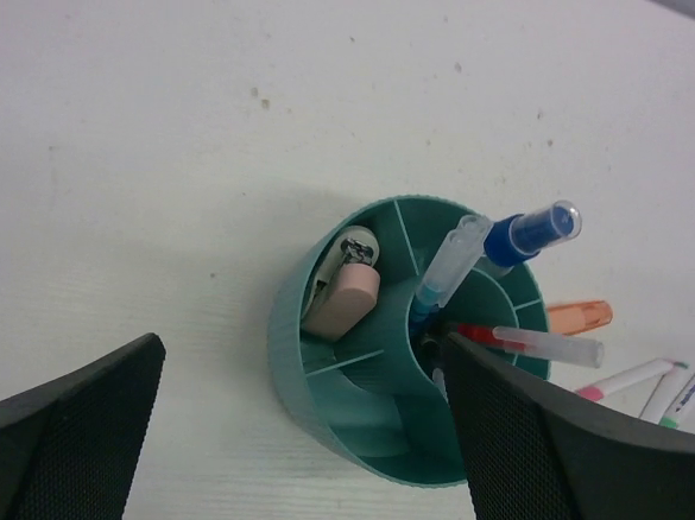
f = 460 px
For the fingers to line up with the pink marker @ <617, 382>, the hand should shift 10.1 inches to the right.
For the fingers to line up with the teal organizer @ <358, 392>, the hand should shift 1.2 inches to the right.
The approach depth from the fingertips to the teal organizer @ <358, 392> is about 2.5 inches.
